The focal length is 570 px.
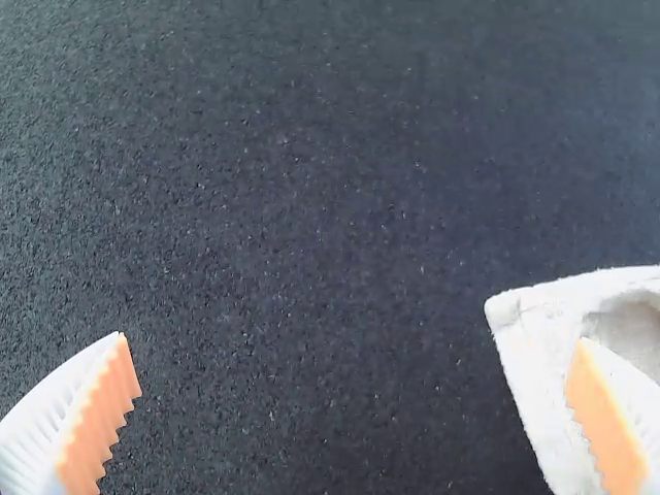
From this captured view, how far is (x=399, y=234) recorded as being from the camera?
0.218 m

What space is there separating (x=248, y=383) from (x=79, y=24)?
203 millimetres

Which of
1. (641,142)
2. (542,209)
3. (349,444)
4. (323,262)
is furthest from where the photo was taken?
(641,142)

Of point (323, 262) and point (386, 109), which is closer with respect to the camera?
point (323, 262)

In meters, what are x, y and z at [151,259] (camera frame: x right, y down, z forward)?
(-0.074, 0.001, 0.194)

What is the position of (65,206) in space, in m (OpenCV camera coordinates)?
(-0.114, -0.020, 0.195)

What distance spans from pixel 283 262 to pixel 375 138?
0.070 m

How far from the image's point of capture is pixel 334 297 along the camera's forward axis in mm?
202

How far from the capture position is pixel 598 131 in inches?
10.65

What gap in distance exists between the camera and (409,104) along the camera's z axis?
0.249 metres

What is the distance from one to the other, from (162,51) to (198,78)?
0.028 meters

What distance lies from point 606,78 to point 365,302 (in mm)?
213

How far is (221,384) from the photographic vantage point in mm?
180

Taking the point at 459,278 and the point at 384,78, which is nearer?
the point at 459,278

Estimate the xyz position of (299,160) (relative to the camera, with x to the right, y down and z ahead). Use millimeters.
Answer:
(-22, -39, 224)

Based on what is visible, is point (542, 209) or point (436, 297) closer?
point (436, 297)

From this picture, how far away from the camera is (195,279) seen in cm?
19.4

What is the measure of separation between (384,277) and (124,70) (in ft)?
0.495

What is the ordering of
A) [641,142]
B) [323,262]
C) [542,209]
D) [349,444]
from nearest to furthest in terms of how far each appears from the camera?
[349,444] → [323,262] → [542,209] → [641,142]

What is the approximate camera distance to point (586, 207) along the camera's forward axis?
24.5 cm

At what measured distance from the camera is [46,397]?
0.094m

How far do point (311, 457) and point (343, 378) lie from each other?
0.030 m

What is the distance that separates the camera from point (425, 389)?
19.3 cm
